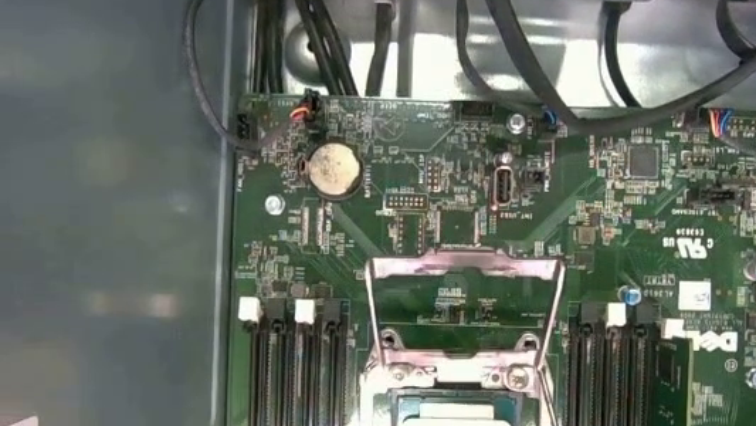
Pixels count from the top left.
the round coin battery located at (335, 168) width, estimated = 20 mm.
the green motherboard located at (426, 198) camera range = 224 mm.
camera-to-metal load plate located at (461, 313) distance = 224 mm.
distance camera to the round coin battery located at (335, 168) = 218 mm.
